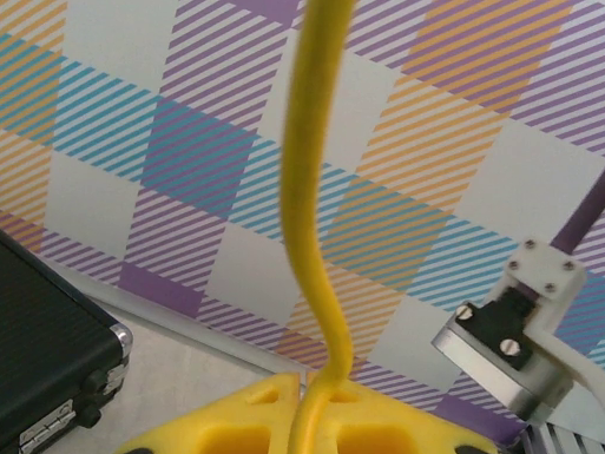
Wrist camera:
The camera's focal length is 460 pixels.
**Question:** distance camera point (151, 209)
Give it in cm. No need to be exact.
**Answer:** 43cm.

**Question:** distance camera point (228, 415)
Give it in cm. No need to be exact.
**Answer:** 7cm.

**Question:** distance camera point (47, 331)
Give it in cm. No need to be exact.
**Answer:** 27cm.

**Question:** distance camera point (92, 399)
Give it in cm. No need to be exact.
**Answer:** 28cm.

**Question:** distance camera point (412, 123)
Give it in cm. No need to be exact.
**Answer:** 36cm.

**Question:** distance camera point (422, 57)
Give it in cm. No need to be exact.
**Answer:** 34cm.

